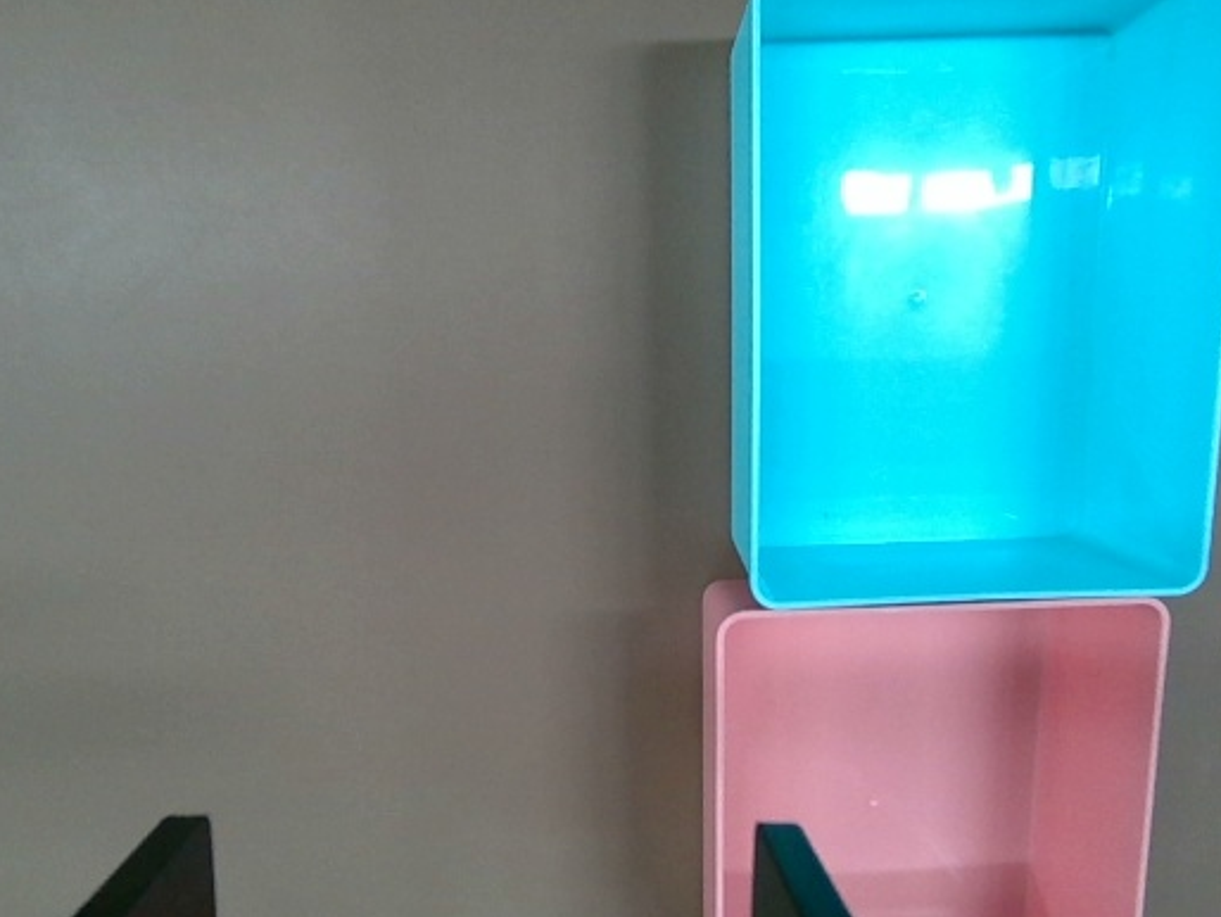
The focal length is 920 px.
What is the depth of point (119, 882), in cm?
12.6
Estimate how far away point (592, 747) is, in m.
0.594
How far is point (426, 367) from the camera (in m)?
0.553
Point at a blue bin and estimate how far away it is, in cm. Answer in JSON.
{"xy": [991, 129], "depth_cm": 53.1}
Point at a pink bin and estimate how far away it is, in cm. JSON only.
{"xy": [960, 754], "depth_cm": 59.4}
